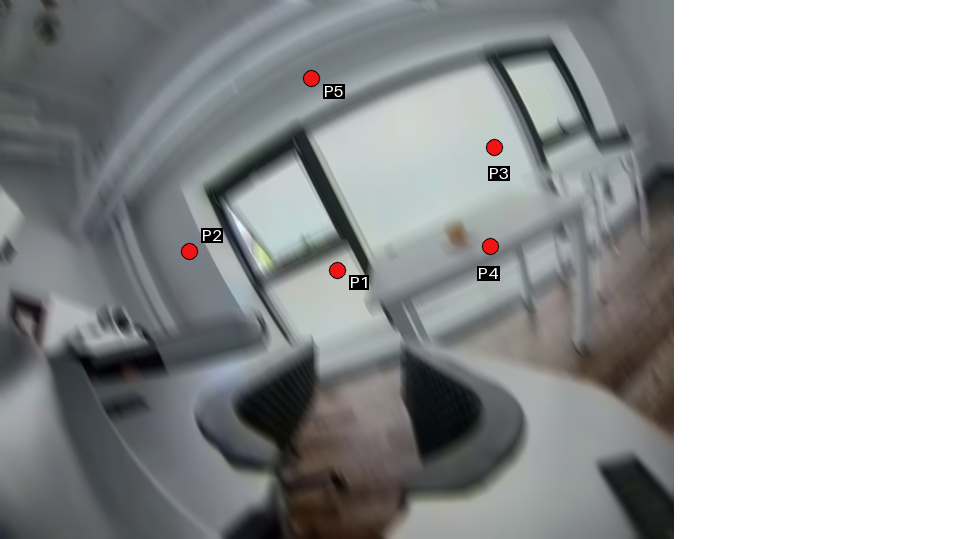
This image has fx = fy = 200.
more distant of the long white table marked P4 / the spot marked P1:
The spot marked P1.
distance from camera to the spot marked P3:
113 centimetres.
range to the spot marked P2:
140 centimetres.
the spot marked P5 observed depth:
91 centimetres.
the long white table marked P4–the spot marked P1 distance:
118 centimetres.
